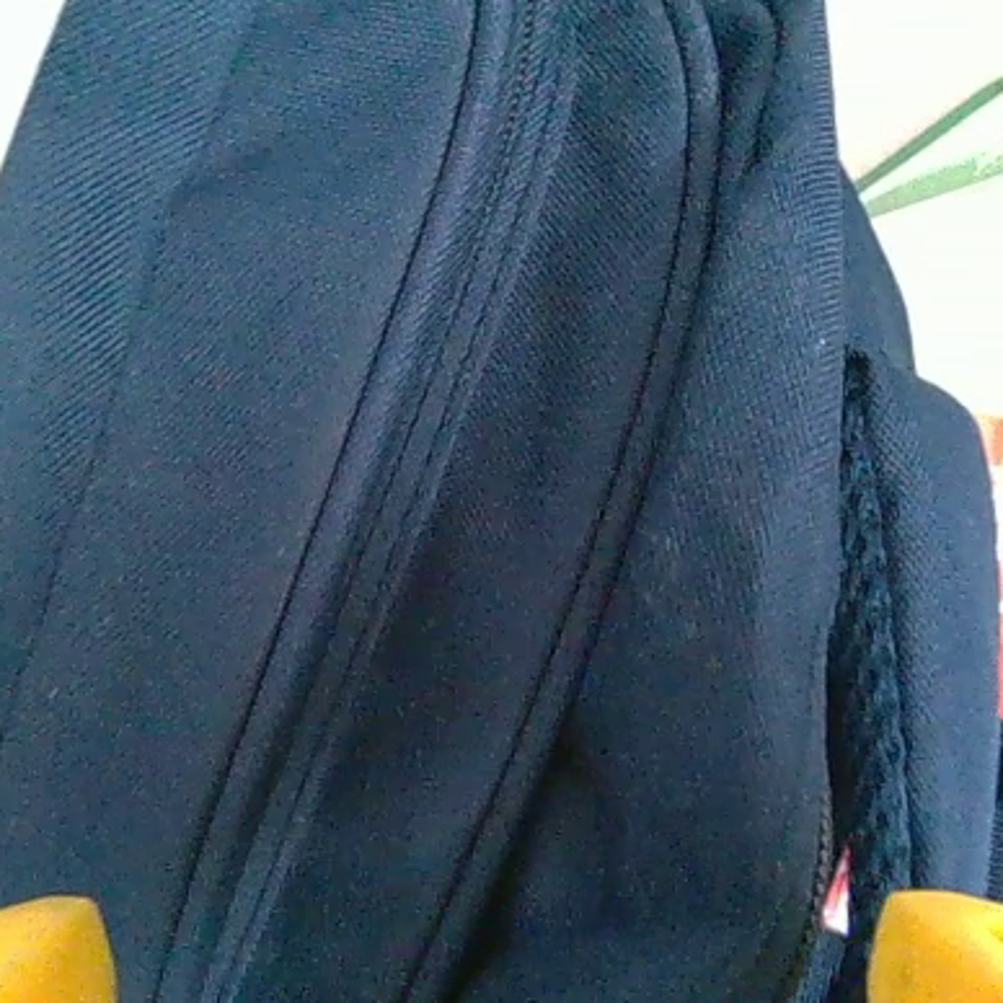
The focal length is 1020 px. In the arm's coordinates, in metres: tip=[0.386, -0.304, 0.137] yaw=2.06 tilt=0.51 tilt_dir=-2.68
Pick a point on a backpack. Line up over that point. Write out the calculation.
Backpack: at (425, 570)
Going straight down, the gripper lands at: (489, 862)
Error right in the picture ≈ -0.007 m
Error up in the picture ≈ 0.036 m
Picture right, in the arm's axes = (cos(yaw), sin(yaw)) = (cos(2.06), sin(2.06)) = (-0.470, 0.883)
Picture up, in the arm's axes = (-sin(yaw), cos(yaw)) = (-0.883, -0.470)
Move = error right · picture right + error up · picture up = -0.007 · (-0.470, 0.883) + 0.036 · (-0.883, -0.470) = (-0.028, -0.023) m
New position = tip + move = (0.386, -0.304) + (-0.028, -0.023) = (0.358, -0.327) m
Length of the move = √((-0.028)² + (-0.023)²) = 0.036 m
Lined up before the move (within 0.02 m)? 0.036 ≥ 0.02, so no
